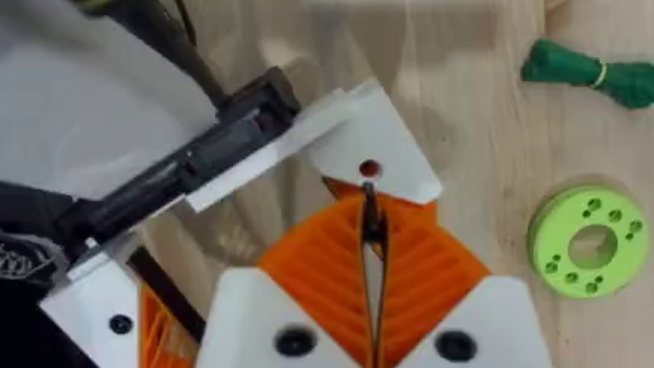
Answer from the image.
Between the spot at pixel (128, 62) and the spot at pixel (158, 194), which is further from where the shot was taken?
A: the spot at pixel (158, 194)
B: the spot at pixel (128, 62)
A
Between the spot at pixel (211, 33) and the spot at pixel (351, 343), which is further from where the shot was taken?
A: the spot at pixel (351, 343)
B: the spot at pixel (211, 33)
B
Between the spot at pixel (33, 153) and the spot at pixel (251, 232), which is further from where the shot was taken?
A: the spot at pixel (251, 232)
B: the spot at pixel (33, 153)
A
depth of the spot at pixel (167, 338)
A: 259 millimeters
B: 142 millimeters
A
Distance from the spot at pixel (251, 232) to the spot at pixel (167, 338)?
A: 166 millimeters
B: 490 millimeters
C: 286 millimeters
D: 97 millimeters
A
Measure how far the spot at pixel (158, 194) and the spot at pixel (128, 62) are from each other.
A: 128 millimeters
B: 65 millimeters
B
